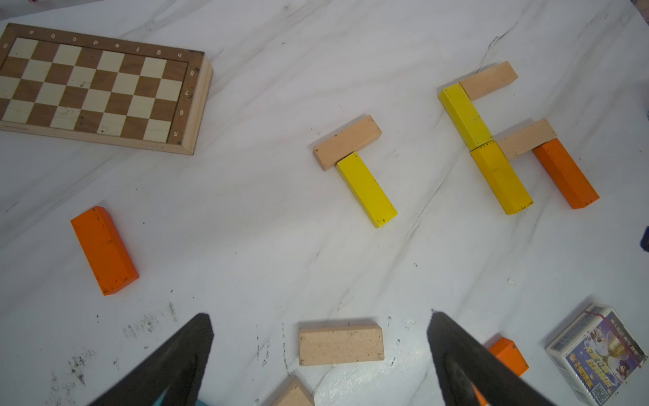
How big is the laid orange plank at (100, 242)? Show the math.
Physical size ≈ 9.0 cm
Edges: (86, 211), (122, 287)
Size in the image = sqrt((122 - 86)^2 + (287 - 211)^2) = 84 px
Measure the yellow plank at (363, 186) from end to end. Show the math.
Physical size ≈ 8.9 cm
Edges: (344, 158), (387, 221)
Size in the image = sqrt((387 - 344)^2 + (221 - 158)^2) = 76 px
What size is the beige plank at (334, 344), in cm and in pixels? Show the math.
Physical size ≈ 8.7 cm
Edges: (299, 347), (382, 342)
Size in the image = sqrt((382 - 299)^2 + (347 - 342)^2) = 83 px
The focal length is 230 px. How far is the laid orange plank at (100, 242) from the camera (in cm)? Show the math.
Depth = focal length * physical size / size in the image = 230 * 9.0 / 84 = 24.6 cm
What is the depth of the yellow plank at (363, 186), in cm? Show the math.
Depth = focal length * physical size / size in the image = 230 * 8.9 / 76 = 26.9 cm
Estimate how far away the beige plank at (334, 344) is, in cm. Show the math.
Depth = focal length * physical size / size in the image = 230 * 8.7 / 83 = 24.1 cm
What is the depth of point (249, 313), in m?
0.25
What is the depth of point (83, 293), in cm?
24.5
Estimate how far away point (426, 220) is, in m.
0.29
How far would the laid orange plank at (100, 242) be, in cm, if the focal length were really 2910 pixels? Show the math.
Depth = focal length * physical size / size in the image = 2910 * 9.0 / 84 = 311.8 cm
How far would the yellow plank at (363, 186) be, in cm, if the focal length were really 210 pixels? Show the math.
Depth = focal length * physical size / size in the image = 210 * 8.9 / 76 = 24.6 cm
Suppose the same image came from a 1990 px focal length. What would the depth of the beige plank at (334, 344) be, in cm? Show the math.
Depth = focal length * physical size / size in the image = 1990 * 8.7 / 83 = 208.6 cm
